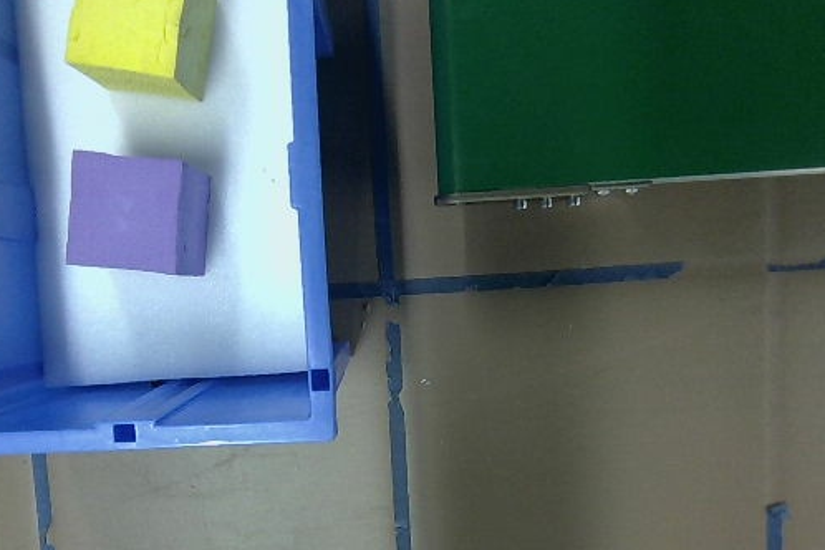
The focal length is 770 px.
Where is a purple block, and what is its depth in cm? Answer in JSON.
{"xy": [138, 209], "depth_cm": 40.6}
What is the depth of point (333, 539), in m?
0.52
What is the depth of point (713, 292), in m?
0.48
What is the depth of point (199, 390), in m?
0.46
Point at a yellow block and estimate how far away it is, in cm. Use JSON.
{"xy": [138, 24], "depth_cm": 39.3}
